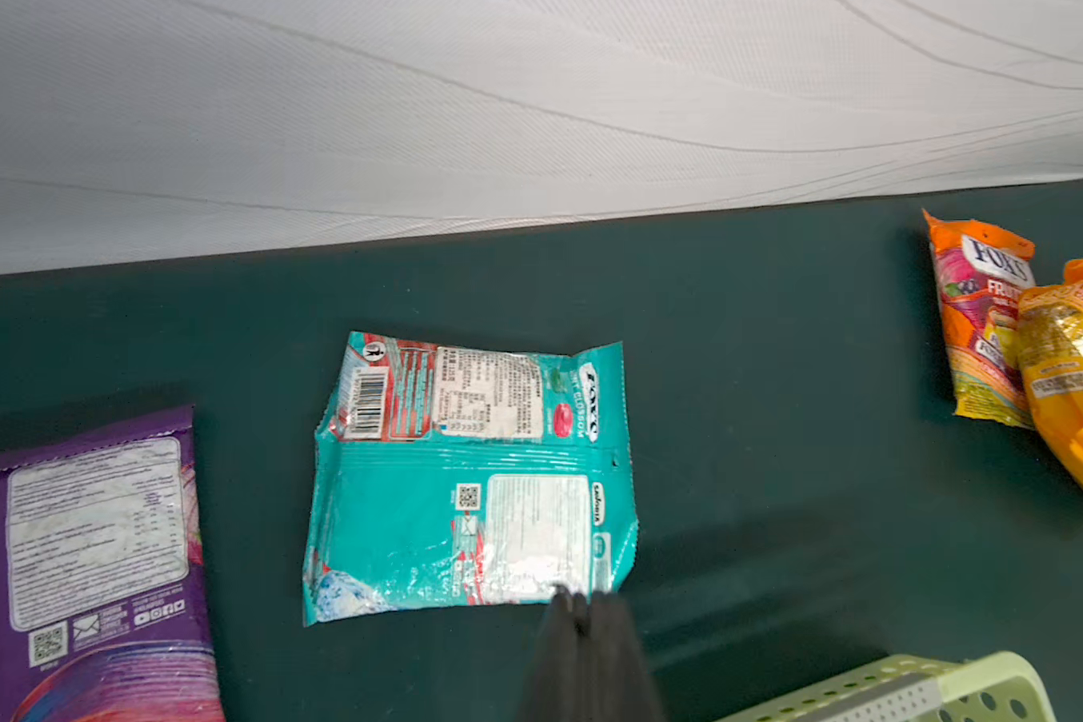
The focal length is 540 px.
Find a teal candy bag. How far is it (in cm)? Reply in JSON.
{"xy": [473, 501], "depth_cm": 26.7}
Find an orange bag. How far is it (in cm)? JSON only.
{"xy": [979, 254], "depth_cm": 43.3}
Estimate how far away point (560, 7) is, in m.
0.221
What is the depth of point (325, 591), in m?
0.241
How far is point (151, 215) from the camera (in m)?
0.263
